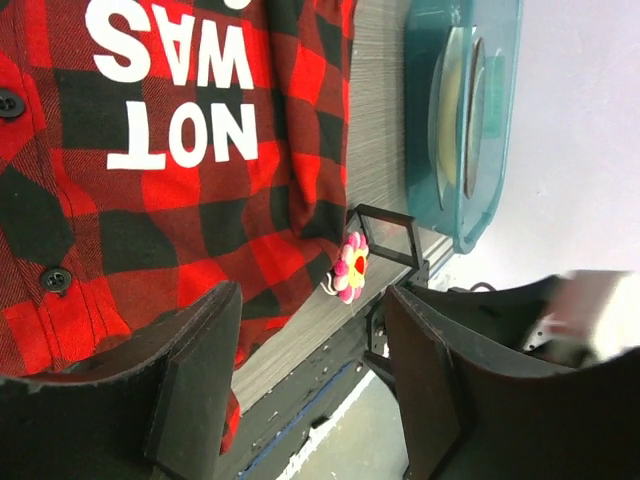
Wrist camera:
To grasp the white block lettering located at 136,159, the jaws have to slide left.
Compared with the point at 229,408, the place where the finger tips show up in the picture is higher.
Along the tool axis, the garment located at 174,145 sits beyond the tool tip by 107 millimeters.
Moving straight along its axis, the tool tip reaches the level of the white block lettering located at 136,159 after 89 millimeters.
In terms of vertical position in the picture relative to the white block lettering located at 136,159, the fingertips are further down.
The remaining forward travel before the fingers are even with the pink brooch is 136 millimeters.
